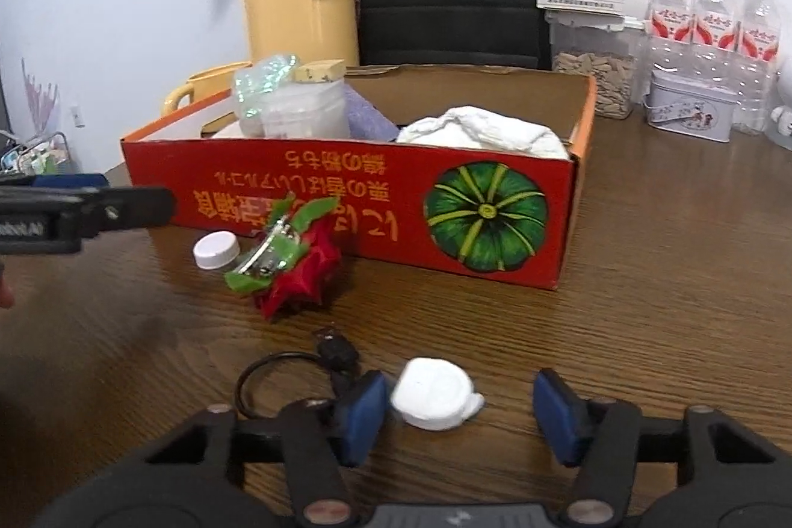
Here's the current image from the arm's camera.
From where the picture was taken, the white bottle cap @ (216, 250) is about 24.3 centimeters away.
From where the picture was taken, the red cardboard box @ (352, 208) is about 22.9 centimeters away.
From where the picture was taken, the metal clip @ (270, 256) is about 19.7 centimeters away.
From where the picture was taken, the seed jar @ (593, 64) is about 47.1 centimeters away.
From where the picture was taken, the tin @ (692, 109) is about 44.8 centimeters away.
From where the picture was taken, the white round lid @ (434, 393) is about 15.6 centimeters away.
